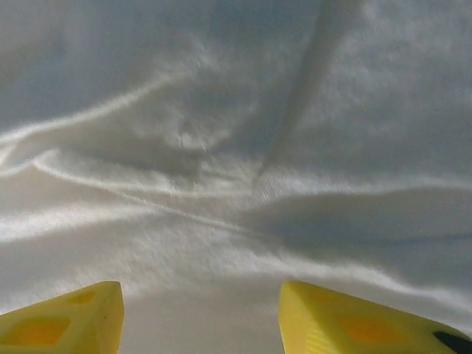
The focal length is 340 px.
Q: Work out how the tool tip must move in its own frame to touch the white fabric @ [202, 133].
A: Right 0.1 cm; up 3.7 cm; forward 2.8 cm
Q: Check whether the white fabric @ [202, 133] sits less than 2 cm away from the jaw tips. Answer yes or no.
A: No
